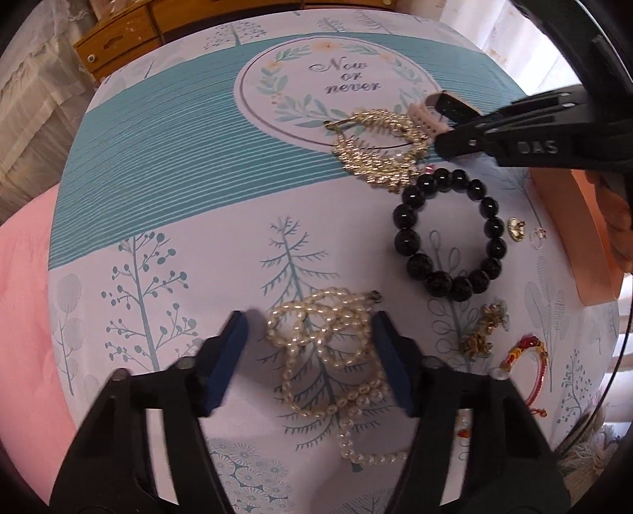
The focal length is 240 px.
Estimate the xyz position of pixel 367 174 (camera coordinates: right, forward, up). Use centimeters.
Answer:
(3.6, 14.4, 4.7)

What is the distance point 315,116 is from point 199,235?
0.122 m

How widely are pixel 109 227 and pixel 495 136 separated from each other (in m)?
0.260

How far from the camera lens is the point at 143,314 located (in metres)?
0.126

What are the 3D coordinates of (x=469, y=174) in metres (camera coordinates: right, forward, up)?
(0.125, 0.156, 0.059)

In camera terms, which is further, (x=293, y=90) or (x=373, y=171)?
(x=293, y=90)

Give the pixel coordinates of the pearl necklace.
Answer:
(328, 348)

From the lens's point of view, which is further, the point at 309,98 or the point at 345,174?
the point at 309,98

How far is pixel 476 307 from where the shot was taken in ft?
0.417

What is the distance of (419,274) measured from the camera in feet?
0.407

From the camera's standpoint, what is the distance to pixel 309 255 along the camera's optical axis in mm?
137

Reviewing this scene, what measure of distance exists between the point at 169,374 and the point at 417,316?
126mm

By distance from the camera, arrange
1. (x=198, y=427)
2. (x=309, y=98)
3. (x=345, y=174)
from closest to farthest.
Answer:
1. (x=198, y=427)
2. (x=345, y=174)
3. (x=309, y=98)

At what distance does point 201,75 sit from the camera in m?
0.192

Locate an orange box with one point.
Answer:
(582,237)

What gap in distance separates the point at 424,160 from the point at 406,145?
17mm

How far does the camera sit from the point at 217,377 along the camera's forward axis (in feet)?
0.246

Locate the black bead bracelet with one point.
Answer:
(451, 233)

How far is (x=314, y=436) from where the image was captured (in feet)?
0.351

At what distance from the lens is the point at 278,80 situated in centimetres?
18.3
